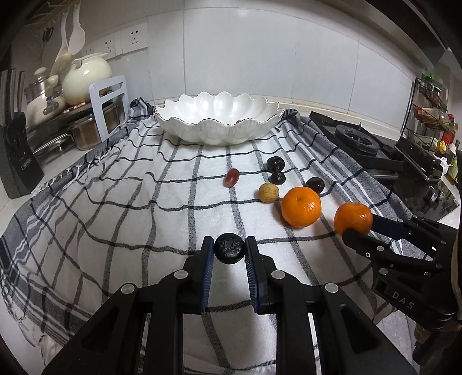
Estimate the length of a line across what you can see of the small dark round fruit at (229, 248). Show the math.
Real size: about 2.2 cm
Endpoints: (229, 233), (229, 264)
Size in the image = 264 - 233 = 31 px
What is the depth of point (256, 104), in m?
0.427
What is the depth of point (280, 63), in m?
0.408
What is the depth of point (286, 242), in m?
0.178
